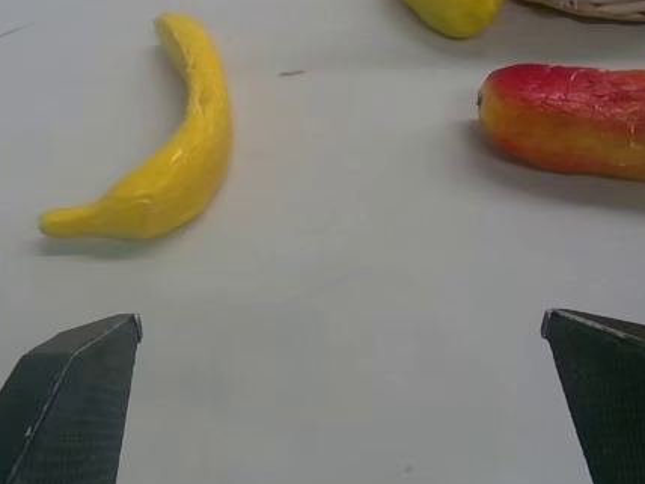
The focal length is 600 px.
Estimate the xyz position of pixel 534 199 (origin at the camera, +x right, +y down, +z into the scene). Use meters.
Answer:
(0.084, -0.016, 0.246)

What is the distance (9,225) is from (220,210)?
3.34 inches

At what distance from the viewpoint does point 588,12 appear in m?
0.330

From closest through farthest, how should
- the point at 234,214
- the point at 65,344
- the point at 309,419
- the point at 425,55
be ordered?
the point at 65,344 < the point at 309,419 < the point at 234,214 < the point at 425,55

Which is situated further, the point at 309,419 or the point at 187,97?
the point at 187,97

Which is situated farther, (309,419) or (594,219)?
(594,219)

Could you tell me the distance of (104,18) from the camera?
0.333 meters

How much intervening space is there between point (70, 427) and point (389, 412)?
0.133 metres

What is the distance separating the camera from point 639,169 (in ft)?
0.819

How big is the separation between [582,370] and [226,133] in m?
0.189

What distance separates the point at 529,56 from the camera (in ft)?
1.010

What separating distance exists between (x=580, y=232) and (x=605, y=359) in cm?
16.1

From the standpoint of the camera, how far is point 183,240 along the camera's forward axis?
22.8cm

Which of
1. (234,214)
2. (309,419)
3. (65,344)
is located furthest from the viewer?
(234,214)

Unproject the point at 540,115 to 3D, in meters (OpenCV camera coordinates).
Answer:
(0.087, -0.051, 0.250)

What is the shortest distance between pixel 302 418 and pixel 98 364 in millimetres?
114

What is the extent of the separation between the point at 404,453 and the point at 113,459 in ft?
0.377

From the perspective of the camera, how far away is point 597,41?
0.320 metres

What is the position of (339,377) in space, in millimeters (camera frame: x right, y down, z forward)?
(5, 45, 194)

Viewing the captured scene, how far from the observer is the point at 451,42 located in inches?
12.43

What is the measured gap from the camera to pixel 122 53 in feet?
1.019

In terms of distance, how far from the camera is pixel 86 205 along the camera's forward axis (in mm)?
226

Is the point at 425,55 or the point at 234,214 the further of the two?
the point at 425,55
